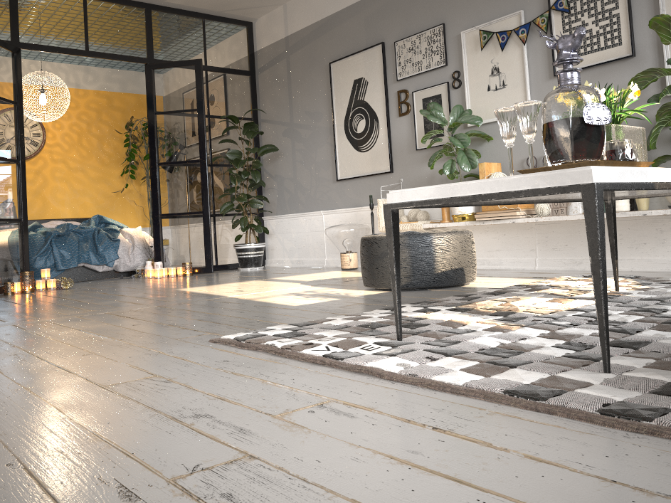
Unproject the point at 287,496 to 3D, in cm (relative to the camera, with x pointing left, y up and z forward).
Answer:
(7, -37, 97)

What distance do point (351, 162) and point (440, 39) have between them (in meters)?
1.55

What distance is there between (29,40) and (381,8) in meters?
3.43

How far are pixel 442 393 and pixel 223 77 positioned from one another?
646cm

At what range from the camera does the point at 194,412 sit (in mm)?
1459

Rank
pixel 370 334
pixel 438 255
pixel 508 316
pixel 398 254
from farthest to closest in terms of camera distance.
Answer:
pixel 438 255
pixel 508 316
pixel 370 334
pixel 398 254

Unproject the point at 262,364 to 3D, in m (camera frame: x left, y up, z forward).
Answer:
(0.22, -0.34, 1.93)

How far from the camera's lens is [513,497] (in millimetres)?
927

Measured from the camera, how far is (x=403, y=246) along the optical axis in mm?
3726

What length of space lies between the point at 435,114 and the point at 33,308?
3.15 meters

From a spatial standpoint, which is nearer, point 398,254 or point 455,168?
point 398,254

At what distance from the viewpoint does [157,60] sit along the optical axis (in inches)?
266

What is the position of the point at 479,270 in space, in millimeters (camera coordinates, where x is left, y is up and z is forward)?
(-1131, -147, 4976)

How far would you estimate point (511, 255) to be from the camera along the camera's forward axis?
4.91 metres

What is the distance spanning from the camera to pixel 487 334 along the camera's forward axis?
6.82 ft

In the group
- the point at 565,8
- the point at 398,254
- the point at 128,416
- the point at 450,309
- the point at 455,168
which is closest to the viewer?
the point at 128,416

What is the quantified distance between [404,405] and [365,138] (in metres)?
4.89

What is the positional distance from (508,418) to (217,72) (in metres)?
6.66

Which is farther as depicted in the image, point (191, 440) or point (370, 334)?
point (370, 334)

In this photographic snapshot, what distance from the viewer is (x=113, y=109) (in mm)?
9125

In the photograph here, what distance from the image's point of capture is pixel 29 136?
8373mm

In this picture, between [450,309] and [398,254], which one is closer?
[398,254]

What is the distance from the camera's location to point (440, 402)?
141 centimetres
